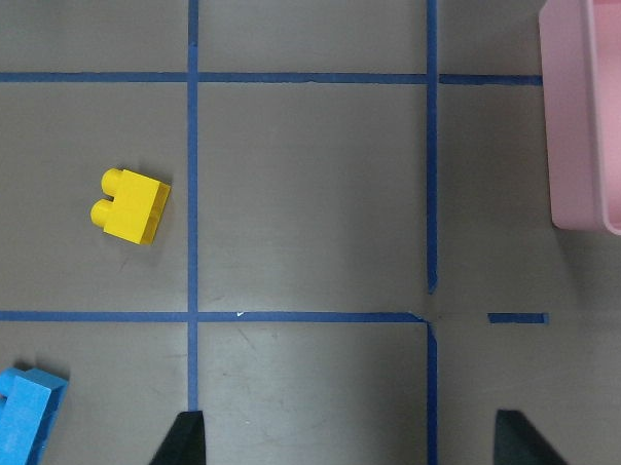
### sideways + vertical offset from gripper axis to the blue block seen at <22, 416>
The gripper should go 29.0 cm left and 13.2 cm down.

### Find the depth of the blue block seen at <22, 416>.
About 44.5 cm from the camera.

